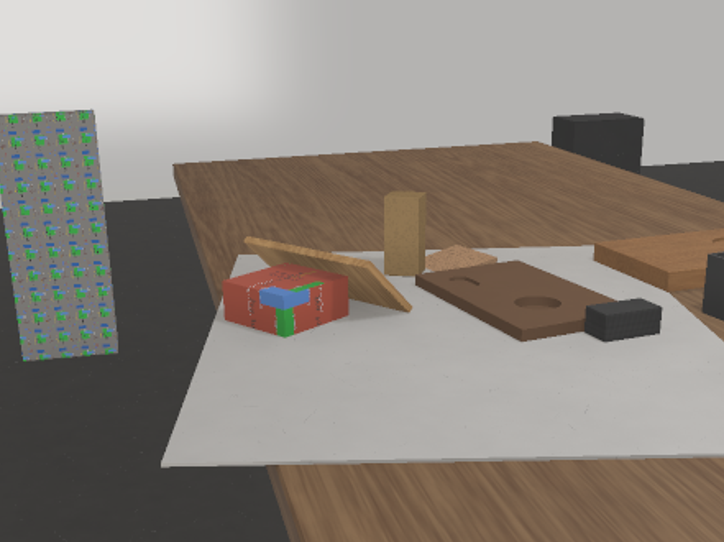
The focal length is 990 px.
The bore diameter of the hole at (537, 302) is 4.1 centimetres.
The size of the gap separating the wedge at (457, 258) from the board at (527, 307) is 1.4 centimetres.
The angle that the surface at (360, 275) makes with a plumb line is 46°.
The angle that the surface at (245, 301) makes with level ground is 90°.
